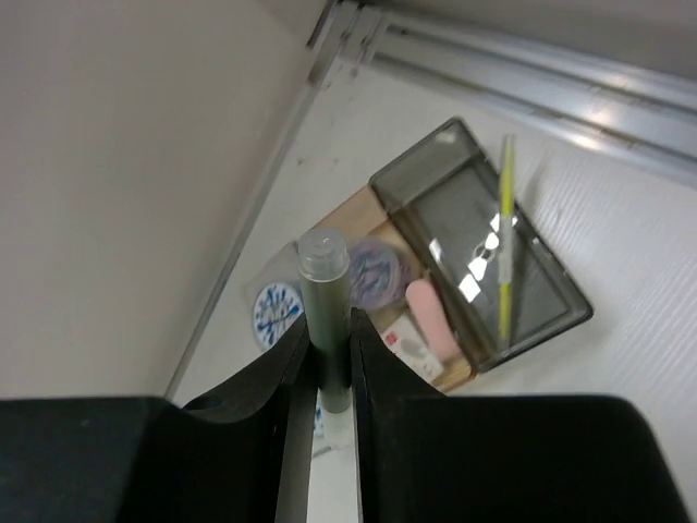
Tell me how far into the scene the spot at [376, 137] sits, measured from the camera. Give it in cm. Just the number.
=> 40.5
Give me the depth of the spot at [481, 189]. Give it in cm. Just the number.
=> 34.7
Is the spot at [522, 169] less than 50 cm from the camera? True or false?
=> True
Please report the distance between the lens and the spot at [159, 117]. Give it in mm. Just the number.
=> 363
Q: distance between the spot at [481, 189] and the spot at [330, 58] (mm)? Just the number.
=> 228
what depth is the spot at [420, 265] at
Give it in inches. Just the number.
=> 12.6
